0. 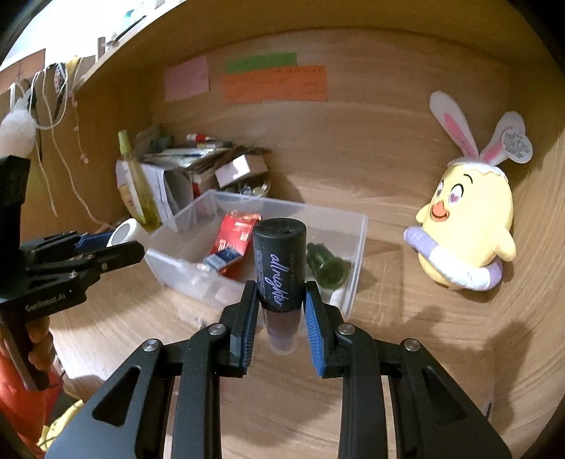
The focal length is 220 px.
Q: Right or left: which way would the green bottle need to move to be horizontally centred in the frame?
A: Right
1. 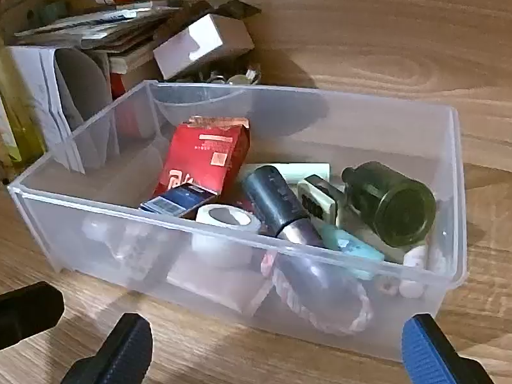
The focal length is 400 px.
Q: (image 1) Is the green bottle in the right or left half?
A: Right
